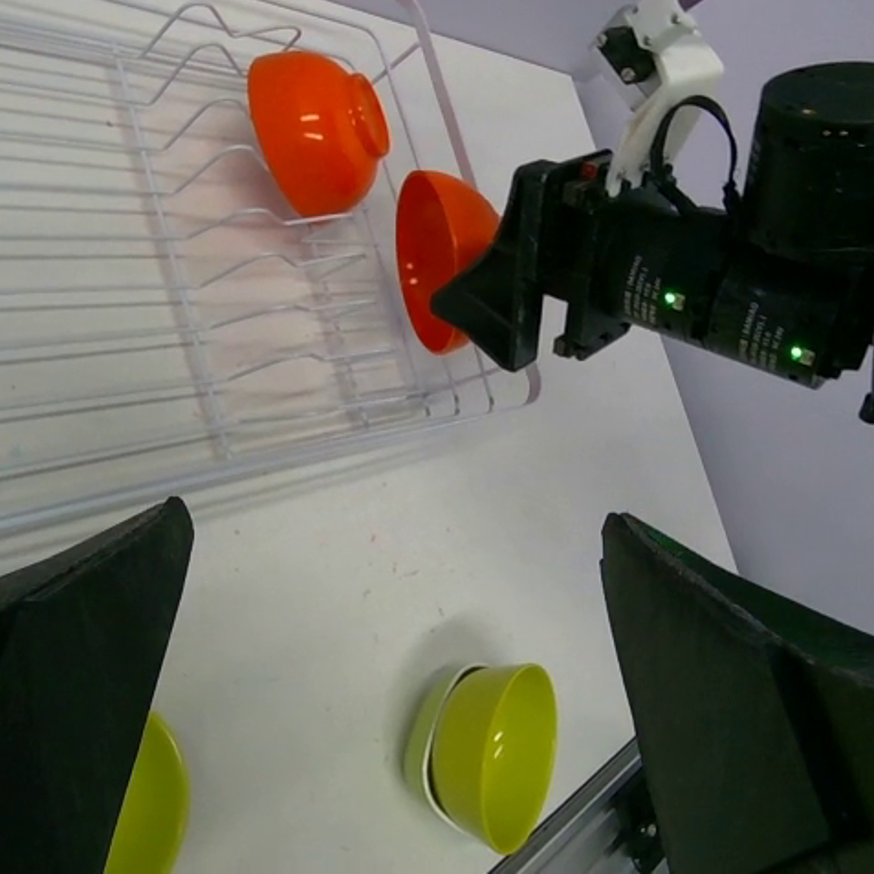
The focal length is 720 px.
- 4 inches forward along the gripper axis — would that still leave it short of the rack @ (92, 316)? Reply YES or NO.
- YES
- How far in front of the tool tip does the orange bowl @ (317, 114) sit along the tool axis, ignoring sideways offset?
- about 34.2 centimeters
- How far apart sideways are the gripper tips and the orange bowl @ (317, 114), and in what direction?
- 6.2 centimeters to the left
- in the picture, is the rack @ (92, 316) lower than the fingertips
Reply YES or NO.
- NO
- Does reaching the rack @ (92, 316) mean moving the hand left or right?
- left
